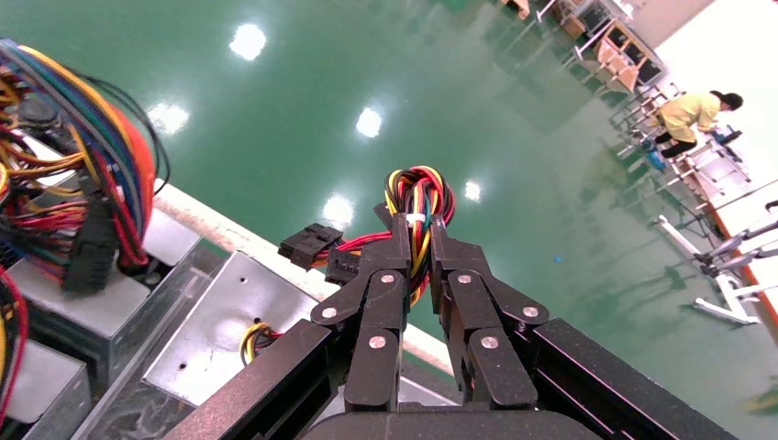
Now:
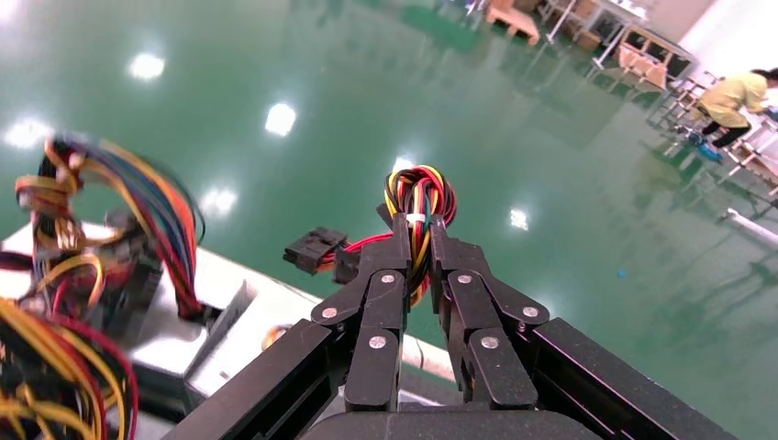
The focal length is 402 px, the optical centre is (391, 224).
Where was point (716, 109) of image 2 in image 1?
[671, 121]
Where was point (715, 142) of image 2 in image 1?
[663, 152]
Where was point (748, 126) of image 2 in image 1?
[694, 142]
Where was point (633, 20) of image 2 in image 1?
[619, 16]
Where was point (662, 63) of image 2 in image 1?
[636, 66]
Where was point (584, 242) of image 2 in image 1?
[529, 224]
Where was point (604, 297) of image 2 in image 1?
[536, 278]
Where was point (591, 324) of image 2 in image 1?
hidden
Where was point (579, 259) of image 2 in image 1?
[521, 239]
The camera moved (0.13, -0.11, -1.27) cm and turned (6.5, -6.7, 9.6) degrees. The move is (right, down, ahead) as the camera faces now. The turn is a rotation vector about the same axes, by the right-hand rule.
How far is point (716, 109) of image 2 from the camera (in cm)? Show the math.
Same point in image 1: (671, 121)
Lens distortion: small
With the camera's turn undone = (671, 121) rotated by (-6.5, 6.7, -9.6) degrees = (717, 110)
Disparity in x = 717 − 716 = 1 px, too small to triangulate
Depth by eye ≈ 381.4 cm
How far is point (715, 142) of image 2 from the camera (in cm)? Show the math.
Same point in image 1: (663, 152)
Lens distortion: small
With the camera's turn undone = (663, 152) rotated by (-6.5, 6.7, -9.6) degrees = (717, 143)
Disparity in x = 717 − 715 = 2 px, too small to triangulate
Depth by eye ≈ 397.9 cm
